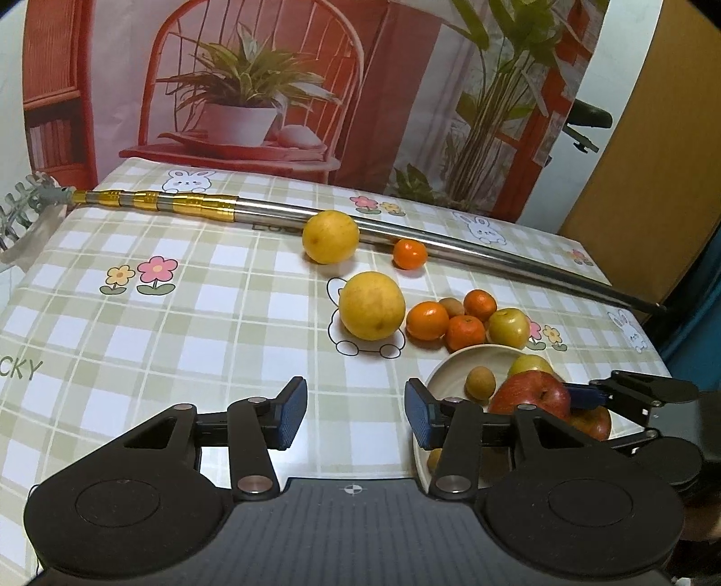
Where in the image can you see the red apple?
(527, 397)

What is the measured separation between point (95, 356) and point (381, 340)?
247mm

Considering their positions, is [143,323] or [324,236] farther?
[324,236]

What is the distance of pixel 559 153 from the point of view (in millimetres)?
866

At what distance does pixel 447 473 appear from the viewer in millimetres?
65

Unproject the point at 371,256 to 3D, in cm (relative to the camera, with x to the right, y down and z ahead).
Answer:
(2.0, -5.5, 38.1)

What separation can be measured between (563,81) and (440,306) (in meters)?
0.696

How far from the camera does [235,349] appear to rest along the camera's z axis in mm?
252

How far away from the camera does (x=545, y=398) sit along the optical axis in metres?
0.194

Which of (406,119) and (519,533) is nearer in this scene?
(519,533)

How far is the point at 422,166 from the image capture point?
0.685 m

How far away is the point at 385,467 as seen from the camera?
215mm

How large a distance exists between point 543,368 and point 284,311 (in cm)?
23.4

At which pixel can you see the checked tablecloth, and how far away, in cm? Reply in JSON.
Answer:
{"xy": [180, 338], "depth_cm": 24.3}

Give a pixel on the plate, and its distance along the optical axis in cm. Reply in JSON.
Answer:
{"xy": [451, 365], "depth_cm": 26.9}

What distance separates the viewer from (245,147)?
0.587m

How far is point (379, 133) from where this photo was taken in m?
0.618

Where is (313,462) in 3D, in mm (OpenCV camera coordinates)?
(-27, 105, 206)

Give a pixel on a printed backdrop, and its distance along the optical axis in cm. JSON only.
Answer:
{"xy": [271, 90], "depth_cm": 51.2}

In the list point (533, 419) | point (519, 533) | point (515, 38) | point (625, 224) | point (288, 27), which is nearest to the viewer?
point (519, 533)

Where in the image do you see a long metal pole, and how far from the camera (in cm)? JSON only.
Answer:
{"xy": [451, 246], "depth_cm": 39.8}

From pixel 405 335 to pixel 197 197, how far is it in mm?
274
